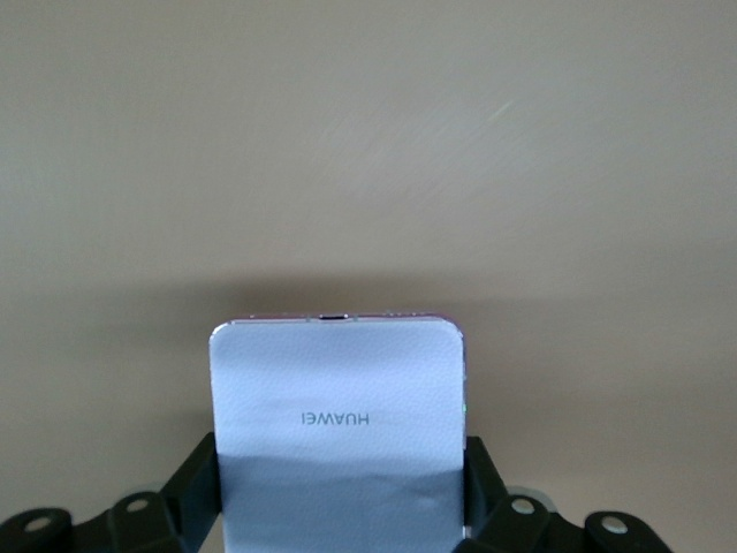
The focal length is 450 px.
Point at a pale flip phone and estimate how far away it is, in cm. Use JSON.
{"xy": [341, 409], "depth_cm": 12.5}
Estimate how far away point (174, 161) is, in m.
0.188
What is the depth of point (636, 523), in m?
0.098
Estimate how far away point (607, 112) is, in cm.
18.8
